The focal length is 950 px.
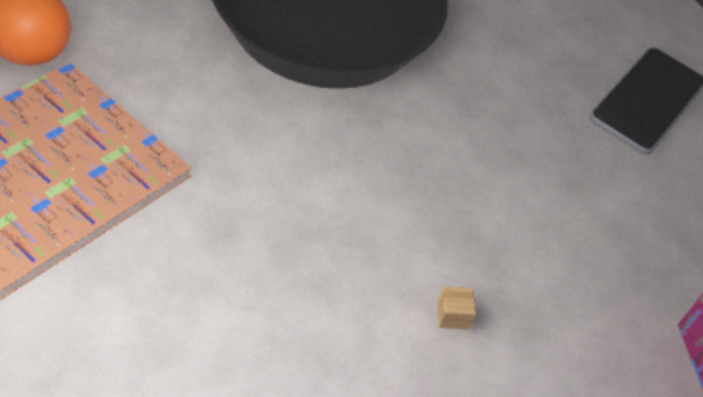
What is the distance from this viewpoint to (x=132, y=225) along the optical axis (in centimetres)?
79.4

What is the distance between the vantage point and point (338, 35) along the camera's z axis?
971mm

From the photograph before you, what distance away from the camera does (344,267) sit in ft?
2.616

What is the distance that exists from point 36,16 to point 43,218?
18.8cm

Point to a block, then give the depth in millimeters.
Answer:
(455,308), 757 millimeters

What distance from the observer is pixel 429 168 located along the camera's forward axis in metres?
0.881

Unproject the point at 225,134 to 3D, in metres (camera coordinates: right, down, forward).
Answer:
(-0.114, -0.058, 0.871)

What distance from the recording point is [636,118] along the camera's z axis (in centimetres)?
95.5

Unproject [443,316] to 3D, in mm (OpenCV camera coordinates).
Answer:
(75, 95, 760)

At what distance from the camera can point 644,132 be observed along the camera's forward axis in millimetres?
944

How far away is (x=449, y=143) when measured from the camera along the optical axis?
905 millimetres

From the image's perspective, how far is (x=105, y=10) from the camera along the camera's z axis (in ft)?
3.111
